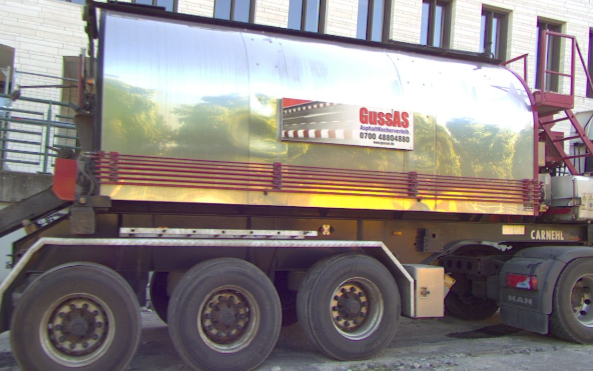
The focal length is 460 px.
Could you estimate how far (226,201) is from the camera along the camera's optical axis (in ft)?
14.7

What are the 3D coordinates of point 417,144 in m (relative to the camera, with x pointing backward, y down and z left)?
(-5.35, -0.43, -1.32)

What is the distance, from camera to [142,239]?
3.84 meters

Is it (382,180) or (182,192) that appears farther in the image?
(382,180)

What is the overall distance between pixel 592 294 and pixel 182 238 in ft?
16.5

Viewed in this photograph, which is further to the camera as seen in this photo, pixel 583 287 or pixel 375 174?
pixel 583 287

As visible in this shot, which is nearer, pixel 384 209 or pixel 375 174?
pixel 375 174

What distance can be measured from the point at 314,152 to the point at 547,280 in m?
3.15

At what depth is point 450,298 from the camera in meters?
7.32

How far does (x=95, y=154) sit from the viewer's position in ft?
13.0

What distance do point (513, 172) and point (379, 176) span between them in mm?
1769

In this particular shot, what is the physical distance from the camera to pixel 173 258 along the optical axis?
4.51 meters

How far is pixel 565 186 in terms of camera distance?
20.4 ft

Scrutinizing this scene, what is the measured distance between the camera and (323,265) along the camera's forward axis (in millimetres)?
4521

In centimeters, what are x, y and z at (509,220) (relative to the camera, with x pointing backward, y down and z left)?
(-618, 43, -266)

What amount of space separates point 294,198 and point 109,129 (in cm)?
187

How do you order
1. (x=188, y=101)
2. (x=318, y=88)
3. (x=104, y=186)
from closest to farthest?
(x=104, y=186) < (x=188, y=101) < (x=318, y=88)

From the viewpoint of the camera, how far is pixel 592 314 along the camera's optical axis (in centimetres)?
592

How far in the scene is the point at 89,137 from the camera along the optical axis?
4067mm

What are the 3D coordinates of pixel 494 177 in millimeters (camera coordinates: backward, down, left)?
(-5619, -80, -2240)

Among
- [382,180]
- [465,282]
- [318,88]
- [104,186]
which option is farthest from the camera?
[465,282]

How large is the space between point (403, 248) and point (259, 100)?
244cm

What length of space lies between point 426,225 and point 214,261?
276cm
